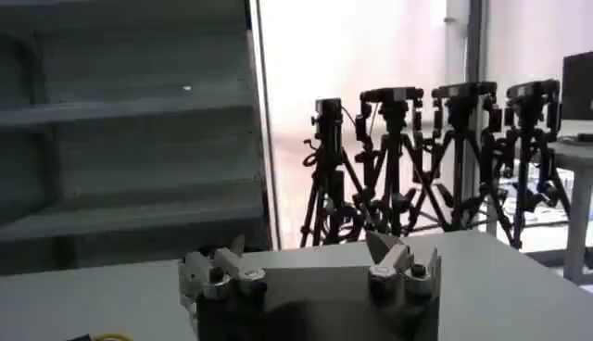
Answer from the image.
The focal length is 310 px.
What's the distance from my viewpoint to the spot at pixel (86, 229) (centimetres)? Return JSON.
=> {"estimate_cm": 100.2}
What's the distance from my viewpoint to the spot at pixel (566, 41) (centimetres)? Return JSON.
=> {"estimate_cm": 159.8}
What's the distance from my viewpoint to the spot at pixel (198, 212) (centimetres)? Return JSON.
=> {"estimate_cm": 101.8}
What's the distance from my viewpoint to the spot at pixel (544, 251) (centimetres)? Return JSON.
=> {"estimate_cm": 191.0}
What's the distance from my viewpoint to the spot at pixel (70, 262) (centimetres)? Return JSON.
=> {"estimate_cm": 135.0}
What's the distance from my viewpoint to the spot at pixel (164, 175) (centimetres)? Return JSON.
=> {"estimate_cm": 134.9}
